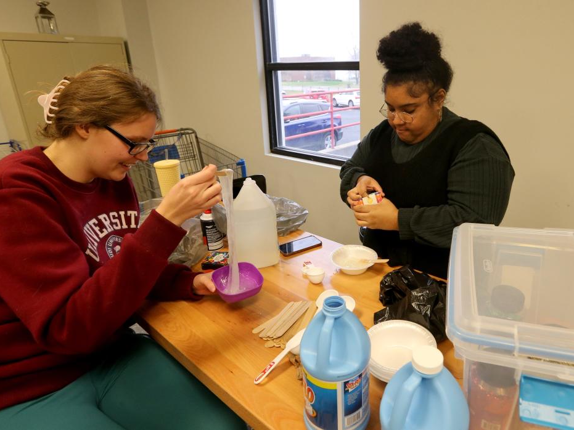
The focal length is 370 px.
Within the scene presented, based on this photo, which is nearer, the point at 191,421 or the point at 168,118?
the point at 191,421

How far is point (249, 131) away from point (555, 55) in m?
2.12

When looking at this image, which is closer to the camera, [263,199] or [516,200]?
[263,199]

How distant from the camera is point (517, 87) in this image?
169 centimetres

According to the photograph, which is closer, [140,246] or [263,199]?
[140,246]

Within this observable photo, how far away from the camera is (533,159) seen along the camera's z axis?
172 centimetres

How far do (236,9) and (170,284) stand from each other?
2.42 meters

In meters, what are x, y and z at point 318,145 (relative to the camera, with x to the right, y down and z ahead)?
(0.26, -0.59, 3.09)

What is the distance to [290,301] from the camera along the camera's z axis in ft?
3.47

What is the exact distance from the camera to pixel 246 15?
2726 millimetres

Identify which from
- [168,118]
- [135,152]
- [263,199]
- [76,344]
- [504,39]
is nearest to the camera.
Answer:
[76,344]

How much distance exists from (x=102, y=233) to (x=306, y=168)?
73.2 inches

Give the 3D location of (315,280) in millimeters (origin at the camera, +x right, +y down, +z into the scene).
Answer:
(88, 201, 1128)

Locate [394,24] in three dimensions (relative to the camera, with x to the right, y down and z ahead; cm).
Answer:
(58, -103, 199)

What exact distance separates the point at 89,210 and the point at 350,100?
202cm

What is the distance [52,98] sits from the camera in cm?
102

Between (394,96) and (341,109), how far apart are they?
5.09ft

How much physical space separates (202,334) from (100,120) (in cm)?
63

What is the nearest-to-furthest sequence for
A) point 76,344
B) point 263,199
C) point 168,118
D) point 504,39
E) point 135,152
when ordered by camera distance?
point 76,344, point 135,152, point 263,199, point 504,39, point 168,118

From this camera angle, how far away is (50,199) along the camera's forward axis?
2.96 ft

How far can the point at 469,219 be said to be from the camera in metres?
1.21

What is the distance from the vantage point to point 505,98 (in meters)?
1.73

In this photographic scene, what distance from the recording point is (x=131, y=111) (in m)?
1.00
